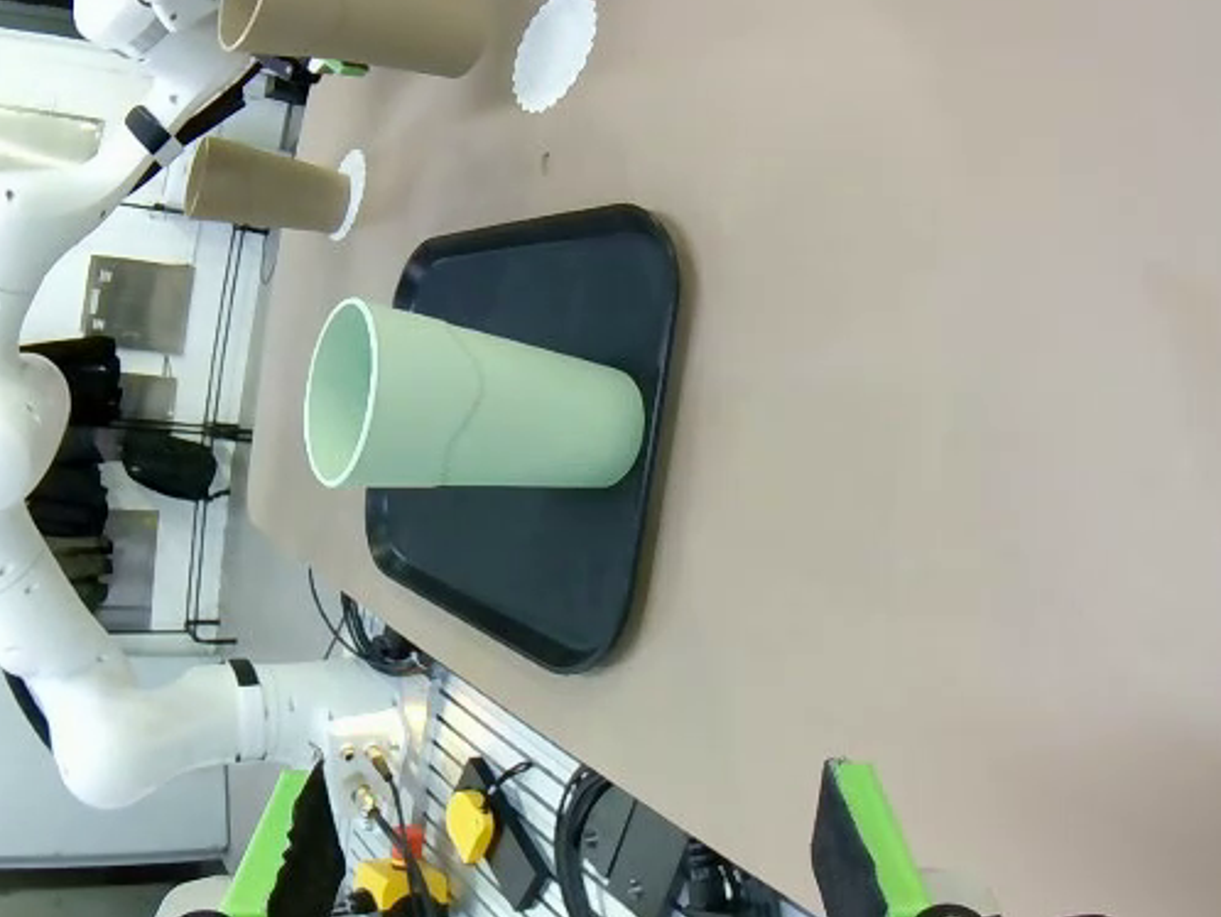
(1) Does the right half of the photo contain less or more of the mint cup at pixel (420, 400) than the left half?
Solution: Less
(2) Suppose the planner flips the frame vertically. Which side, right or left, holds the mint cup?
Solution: Left
